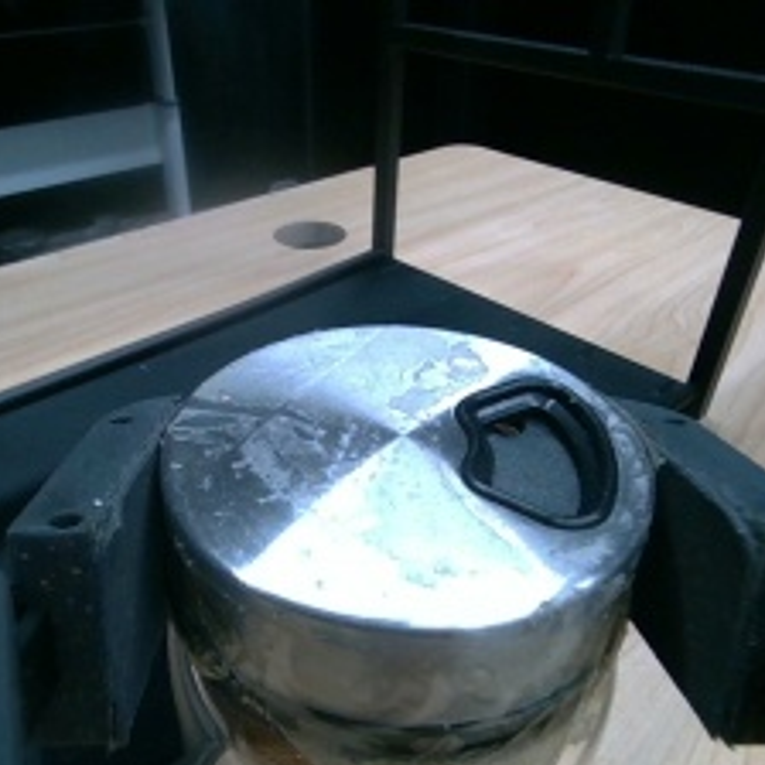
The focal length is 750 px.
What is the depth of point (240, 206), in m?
0.475
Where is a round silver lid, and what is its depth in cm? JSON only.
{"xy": [408, 476], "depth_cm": 8.0}
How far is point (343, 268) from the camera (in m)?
0.357
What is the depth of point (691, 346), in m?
0.324
